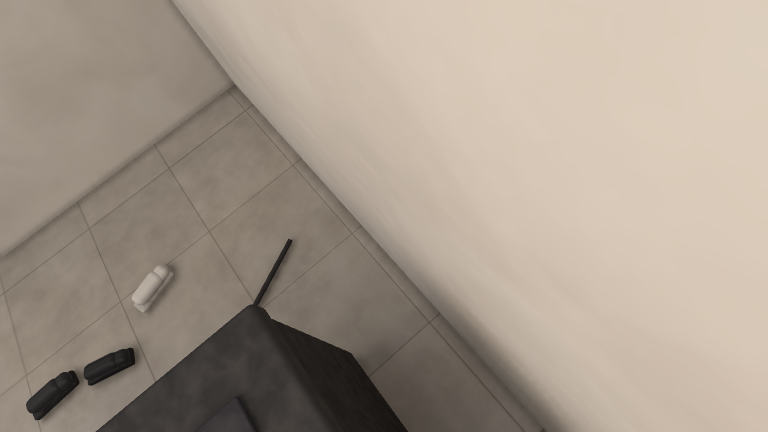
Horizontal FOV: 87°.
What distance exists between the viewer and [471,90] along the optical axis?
0.710 feet

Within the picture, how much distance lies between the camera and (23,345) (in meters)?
1.693

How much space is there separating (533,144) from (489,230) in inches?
6.20

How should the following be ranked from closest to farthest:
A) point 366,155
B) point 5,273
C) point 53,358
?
point 366,155 → point 53,358 → point 5,273

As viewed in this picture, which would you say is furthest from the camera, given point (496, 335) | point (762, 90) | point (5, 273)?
point (5, 273)

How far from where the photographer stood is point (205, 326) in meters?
1.555

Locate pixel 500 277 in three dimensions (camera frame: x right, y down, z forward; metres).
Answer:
(0.122, 0.065, 0.429)

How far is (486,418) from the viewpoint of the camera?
1.232m

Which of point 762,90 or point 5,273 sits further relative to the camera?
point 5,273

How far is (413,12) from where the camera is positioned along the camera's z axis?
210 millimetres

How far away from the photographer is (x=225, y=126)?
1.978m

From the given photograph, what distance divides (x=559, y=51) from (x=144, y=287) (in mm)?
1798

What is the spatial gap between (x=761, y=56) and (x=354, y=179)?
764mm

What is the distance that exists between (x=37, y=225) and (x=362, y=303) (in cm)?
165.1

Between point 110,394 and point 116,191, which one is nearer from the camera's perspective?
point 110,394

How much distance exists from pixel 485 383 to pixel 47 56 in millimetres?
1946

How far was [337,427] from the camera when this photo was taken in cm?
66.4

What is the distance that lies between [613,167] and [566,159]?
0.083 ft

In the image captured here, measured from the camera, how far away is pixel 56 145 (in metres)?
1.752

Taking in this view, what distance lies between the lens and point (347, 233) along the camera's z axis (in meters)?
1.594

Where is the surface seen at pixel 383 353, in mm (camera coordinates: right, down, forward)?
(-2, 462, 1375)

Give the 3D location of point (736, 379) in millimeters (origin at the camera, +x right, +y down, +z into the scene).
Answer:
(171, 79, 199)

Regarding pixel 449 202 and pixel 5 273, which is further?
pixel 5 273
